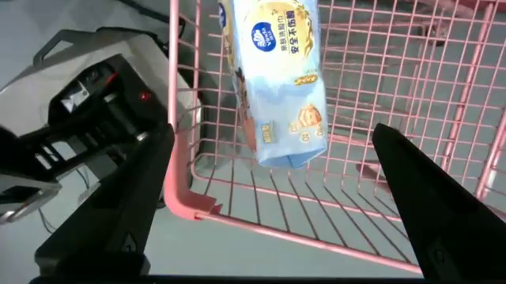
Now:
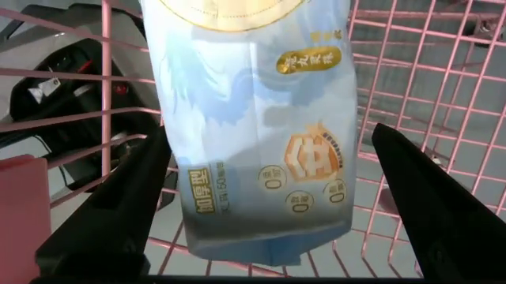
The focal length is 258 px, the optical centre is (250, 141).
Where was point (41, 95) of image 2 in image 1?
[72, 105]
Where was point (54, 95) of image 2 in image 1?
[84, 104]
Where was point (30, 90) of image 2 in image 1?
[62, 101]
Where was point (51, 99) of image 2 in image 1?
[82, 108]
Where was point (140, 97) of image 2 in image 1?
[160, 101]
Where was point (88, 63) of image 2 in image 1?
[113, 75]
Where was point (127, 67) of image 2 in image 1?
[149, 77]
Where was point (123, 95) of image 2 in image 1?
[146, 100]
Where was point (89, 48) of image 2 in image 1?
[115, 63]
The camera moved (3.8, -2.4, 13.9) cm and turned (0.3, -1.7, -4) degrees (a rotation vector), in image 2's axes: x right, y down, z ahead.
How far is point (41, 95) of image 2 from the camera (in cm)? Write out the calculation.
In image 1: (72, 105)
Lens distortion: small
With the camera's turn undone = (72, 105) rotated by (-0.3, 1.7, 4) degrees = (86, 95)
Disparity in x = 86 - 41 = 45 px
Pixels from centre = 86 - 250 = -164 px
Depth = (focal length × move right - pixels from centre × move ahead) / disparity = (258 × 3.8 - (-164) × 13.9) / 45 = (980.4 - (-2279.6)) / 45 = 3260 / 45 = 72.4 cm
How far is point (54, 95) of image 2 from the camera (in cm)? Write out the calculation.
In image 1: (84, 104)
Lens distortion: small
With the camera's turn undone = (84, 104) rotated by (-0.3, 1.7, 4) degrees = (98, 95)
Disparity in x = 98 - 54 = 44 px
Pixels from centre = 98 - 250 = -152 px
Depth = (focal length × move right - pixels from centre × move ahead) / disparity = (258 × 3.8 - (-152) × 13.9) / 44 = (980.4 - (-2112.8)) / 44 = 3093.2 / 44 = 70.3 cm
